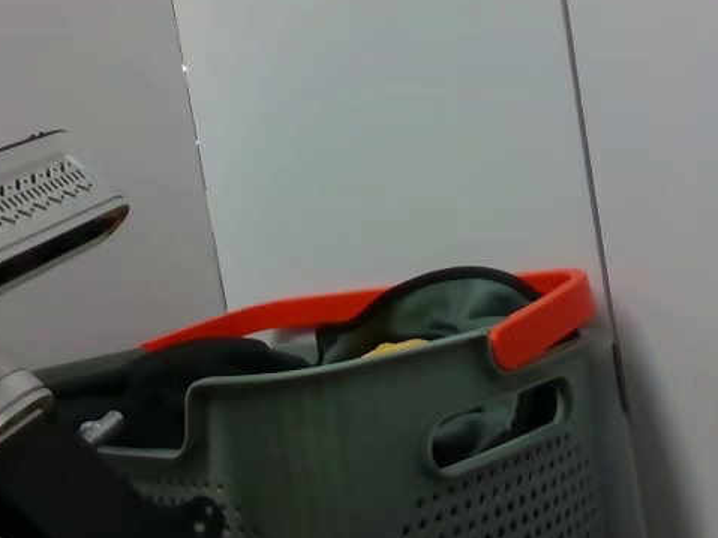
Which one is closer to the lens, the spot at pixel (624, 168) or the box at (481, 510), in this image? The box at (481, 510).
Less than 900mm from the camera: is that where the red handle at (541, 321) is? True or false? True.
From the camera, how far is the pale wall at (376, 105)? 680mm.
